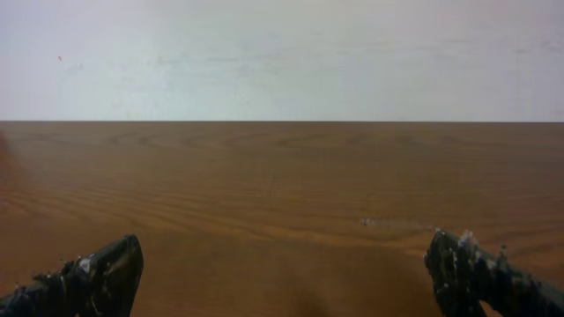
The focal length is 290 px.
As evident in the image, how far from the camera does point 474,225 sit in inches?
12.54

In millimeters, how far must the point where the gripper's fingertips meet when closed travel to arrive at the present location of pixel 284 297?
200

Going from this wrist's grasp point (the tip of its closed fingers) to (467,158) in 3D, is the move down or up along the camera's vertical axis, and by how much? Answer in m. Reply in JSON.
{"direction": "up", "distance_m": 0.032}

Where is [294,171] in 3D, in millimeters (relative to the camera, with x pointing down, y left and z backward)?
(22, -24, -449)

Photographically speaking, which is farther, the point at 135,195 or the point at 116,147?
the point at 116,147

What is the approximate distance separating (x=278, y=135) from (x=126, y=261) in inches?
19.17

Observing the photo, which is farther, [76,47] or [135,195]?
[76,47]

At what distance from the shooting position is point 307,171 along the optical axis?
1.463 ft

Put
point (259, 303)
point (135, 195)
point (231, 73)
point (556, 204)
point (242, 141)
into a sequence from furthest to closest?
1. point (231, 73)
2. point (242, 141)
3. point (135, 195)
4. point (556, 204)
5. point (259, 303)

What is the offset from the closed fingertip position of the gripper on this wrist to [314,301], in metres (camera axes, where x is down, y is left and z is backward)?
(0.098, -0.032, -0.168)

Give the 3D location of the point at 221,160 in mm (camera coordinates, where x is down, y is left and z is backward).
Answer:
(6, 101, -500)

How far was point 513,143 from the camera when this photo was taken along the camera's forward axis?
1.489ft

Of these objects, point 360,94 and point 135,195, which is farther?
point 360,94

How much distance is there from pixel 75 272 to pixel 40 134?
0.837 metres

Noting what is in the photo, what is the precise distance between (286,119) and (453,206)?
38.1 cm

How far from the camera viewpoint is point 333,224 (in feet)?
1.122

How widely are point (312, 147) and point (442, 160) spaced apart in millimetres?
206

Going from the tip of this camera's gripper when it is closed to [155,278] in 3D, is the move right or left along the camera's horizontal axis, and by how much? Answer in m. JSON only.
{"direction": "left", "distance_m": 0.131}

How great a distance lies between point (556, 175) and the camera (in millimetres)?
376

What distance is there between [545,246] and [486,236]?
50 mm

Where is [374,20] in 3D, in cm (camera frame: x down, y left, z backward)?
(-24.7, -17.3, -51.5)

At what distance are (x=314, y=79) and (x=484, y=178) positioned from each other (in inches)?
13.53

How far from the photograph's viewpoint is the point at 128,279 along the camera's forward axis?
0.282ft

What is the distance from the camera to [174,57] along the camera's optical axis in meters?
0.623

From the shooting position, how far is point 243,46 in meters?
0.581

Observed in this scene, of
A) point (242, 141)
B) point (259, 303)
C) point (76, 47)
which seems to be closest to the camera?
point (259, 303)

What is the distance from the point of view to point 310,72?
580 millimetres
